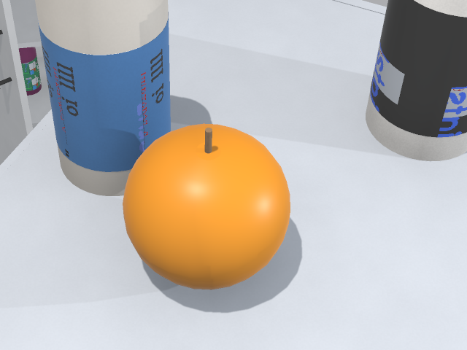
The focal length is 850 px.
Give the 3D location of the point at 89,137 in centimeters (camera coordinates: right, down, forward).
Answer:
(-5.7, -1.5, 33.8)

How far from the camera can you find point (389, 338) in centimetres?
31.7

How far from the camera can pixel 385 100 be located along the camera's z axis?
37.5 cm

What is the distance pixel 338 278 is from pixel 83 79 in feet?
0.413

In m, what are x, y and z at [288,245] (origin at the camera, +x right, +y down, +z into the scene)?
(0.023, 0.029, 0.346)

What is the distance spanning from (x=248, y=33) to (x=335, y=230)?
139 mm

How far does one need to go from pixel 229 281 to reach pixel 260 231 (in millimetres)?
24

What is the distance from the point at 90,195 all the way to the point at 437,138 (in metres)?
0.153

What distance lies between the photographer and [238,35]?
0.444 meters

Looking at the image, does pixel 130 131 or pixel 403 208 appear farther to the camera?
pixel 403 208

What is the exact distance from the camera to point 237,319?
1.051 feet

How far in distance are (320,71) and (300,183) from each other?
79 mm

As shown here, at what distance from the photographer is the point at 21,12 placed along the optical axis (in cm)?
207.2

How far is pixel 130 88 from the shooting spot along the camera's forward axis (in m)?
0.322

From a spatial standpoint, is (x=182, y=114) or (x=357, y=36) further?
(x=357, y=36)

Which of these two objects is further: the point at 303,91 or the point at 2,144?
the point at 2,144

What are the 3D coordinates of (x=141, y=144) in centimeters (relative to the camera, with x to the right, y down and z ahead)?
(-3.7, -1.3, 34.5)

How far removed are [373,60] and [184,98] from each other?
0.101 metres

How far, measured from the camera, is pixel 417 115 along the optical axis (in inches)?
14.44

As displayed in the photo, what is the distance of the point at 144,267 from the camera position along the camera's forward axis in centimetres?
33.6

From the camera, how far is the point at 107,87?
31.8cm

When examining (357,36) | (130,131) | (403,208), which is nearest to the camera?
(130,131)

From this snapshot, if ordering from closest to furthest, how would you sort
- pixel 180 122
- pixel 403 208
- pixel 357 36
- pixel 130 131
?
pixel 130 131
pixel 403 208
pixel 180 122
pixel 357 36
